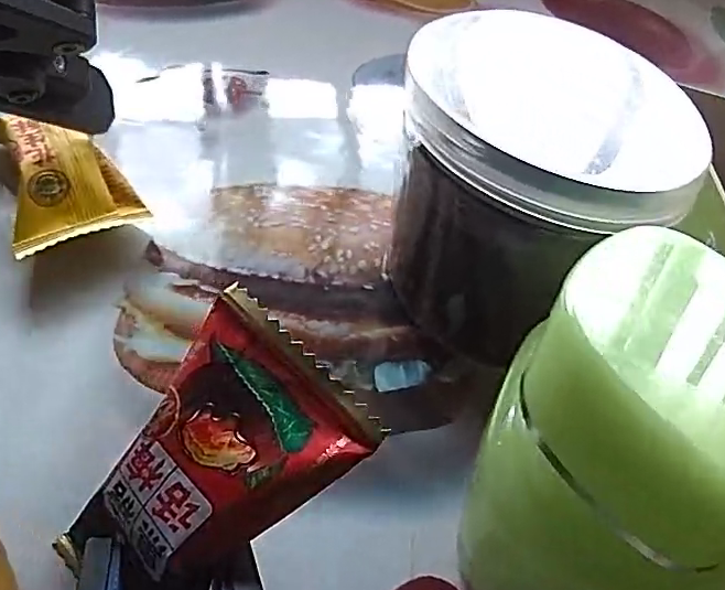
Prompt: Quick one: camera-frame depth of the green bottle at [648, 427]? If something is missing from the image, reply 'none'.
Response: 3.1 in

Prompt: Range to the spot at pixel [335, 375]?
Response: 6.1 in

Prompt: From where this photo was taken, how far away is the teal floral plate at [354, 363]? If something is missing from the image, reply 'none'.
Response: none

